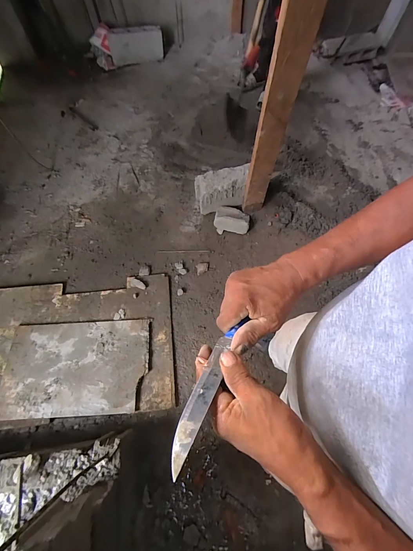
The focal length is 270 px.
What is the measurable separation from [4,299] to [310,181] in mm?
1840

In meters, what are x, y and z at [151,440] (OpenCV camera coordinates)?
(-0.228, 0.677, 1.089)

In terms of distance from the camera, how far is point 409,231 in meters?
0.31

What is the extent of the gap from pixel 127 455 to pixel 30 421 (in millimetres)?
460

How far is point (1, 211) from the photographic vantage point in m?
1.56

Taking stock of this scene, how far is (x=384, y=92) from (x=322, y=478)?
8.883 feet

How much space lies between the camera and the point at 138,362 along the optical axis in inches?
47.01

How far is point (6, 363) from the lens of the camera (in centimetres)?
120.9

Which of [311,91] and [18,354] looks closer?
[18,354]

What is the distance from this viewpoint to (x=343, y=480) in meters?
0.24

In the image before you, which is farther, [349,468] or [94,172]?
[94,172]

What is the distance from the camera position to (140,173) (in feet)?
5.42

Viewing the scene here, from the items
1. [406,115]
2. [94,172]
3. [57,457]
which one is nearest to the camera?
[57,457]

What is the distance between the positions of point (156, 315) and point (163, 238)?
0.45m

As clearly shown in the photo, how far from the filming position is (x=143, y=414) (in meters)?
1.13

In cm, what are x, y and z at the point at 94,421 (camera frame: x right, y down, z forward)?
(-47.5, 61.9, 112.4)

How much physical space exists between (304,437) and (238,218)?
4.309ft

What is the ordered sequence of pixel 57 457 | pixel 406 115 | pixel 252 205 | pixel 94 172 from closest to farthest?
pixel 57 457 → pixel 252 205 → pixel 94 172 → pixel 406 115

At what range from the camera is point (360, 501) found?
23.4 centimetres

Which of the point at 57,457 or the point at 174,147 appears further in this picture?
the point at 174,147

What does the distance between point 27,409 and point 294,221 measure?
160.0 centimetres

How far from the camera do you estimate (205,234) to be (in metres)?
1.50

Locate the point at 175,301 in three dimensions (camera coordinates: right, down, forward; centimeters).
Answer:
(-15.6, 13.4, 134.2)
